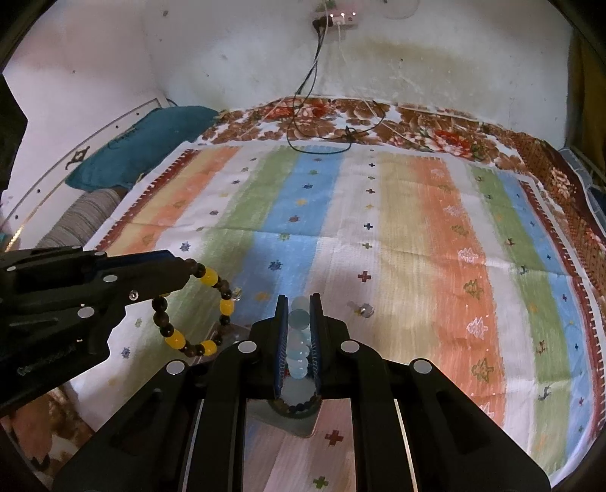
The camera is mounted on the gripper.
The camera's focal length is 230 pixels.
Looking at this photo, what's the depth of the teal pillow at [139, 151]?
a) 209 cm b) 374 cm c) 116 cm d) 65 cm
Answer: d
Looking at this photo, what's the depth of the point at [125, 195]?
a) 31 cm b) 58 cm c) 110 cm d) 207 cm
Answer: b
Looking at this photo, what's the depth of the point at [443, 106]?
a) 70 cm b) 44 cm
Answer: a
Looking at this photo, what's the depth of the point at [275, 215]?
a) 102 cm b) 47 cm c) 10 cm d) 21 cm
Answer: b
Looking at this photo, what's the depth of the point at [183, 250]?
a) 28 cm b) 42 cm
Answer: b
Looking at this photo, what's the depth of the point at [472, 312]?
a) 147 cm b) 48 cm c) 84 cm d) 27 cm
Answer: d
Tell me the distance from the viewpoint to the point at [133, 106].
a) 78 cm b) 251 cm c) 140 cm
Answer: a
Depth of the point at [235, 267] from the viewer?
a) 67 cm b) 38 cm
Answer: b
